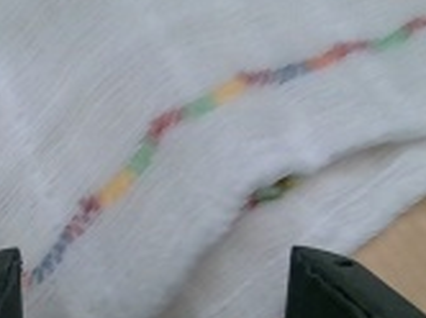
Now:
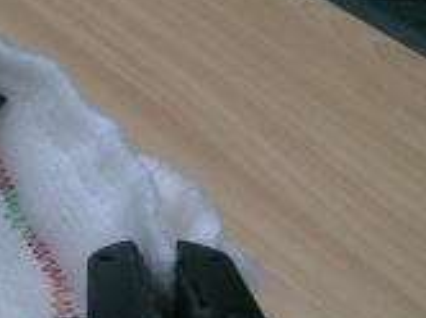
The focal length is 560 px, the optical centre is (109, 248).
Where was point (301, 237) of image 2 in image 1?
out of view
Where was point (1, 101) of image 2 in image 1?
out of view
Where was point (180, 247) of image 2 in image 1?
on the gripper
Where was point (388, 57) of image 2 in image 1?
out of view
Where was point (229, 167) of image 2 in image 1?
out of view
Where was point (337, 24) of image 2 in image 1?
out of view
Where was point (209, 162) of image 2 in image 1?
out of view
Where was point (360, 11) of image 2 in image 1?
out of view
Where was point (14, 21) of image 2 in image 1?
out of view
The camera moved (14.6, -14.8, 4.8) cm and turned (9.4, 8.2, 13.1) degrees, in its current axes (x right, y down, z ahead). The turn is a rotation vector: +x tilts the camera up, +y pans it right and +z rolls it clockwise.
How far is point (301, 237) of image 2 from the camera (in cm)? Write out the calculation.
In image 1: out of view, so can't triangulate
Depth by eye ≈ 22.5 cm
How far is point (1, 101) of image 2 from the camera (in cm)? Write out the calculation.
In image 1: out of view, so can't triangulate
Depth by eye ≈ 11.2 cm
